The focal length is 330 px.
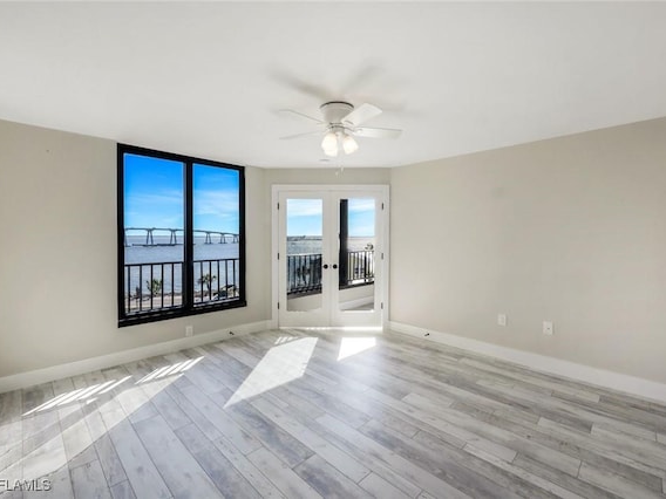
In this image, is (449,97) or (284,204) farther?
(284,204)

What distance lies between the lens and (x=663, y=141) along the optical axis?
2757mm

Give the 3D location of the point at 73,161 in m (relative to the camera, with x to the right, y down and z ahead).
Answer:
(-2.62, -0.90, 3.42)

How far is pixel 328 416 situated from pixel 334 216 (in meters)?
2.98

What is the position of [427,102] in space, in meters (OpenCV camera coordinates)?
(0.74, -1.14, 2.52)

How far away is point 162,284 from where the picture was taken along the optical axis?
4443 millimetres

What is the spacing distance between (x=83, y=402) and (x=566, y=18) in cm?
430

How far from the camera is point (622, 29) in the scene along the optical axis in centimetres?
162

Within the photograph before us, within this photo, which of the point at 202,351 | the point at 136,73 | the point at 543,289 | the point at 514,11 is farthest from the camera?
the point at 202,351

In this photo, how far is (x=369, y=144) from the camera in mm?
3680

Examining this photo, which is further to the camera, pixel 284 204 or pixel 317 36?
pixel 284 204

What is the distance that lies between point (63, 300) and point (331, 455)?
3082 millimetres

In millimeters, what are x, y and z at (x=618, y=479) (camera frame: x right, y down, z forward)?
(1690, 1361, 1879)

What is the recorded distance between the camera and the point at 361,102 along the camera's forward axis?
2509 millimetres

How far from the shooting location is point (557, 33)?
1665 millimetres

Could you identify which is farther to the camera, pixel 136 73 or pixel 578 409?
pixel 578 409

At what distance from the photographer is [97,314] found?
362cm

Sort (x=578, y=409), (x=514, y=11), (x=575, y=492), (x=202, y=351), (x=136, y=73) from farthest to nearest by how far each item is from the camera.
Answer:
1. (x=202, y=351)
2. (x=578, y=409)
3. (x=136, y=73)
4. (x=575, y=492)
5. (x=514, y=11)

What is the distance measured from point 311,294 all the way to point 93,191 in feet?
9.92

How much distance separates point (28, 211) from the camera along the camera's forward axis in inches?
126

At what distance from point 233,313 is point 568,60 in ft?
14.8

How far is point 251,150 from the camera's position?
3.99 metres

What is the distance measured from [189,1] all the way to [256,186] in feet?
11.4
